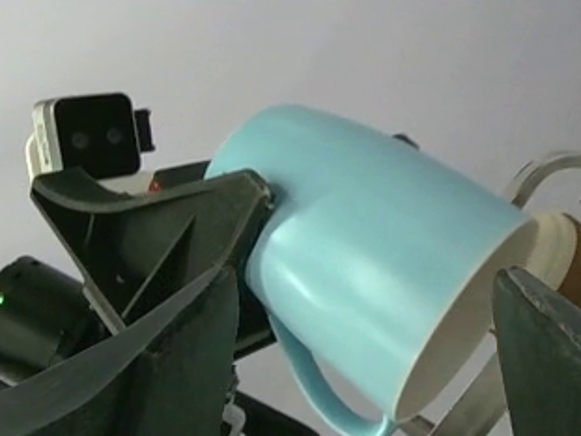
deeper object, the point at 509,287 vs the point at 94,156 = The point at 94,156.
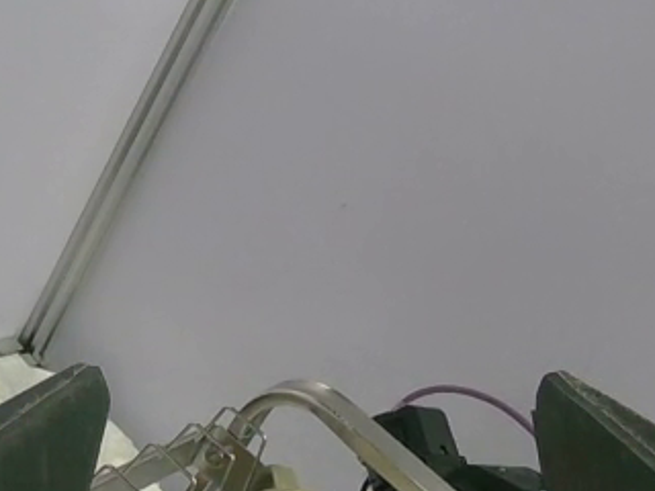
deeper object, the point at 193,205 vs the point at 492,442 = The point at 193,205.
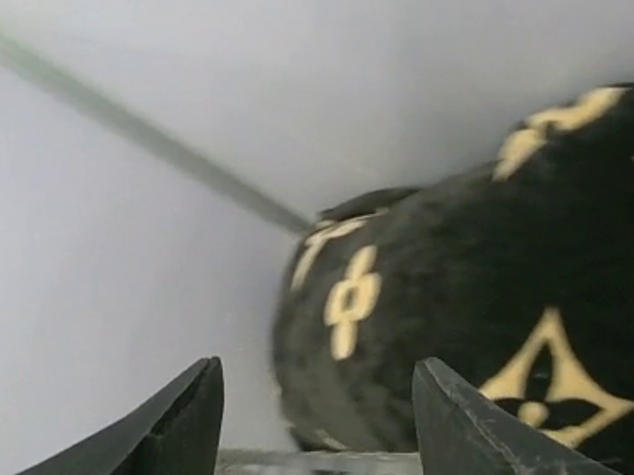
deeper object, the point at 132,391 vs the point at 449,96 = The point at 132,391.
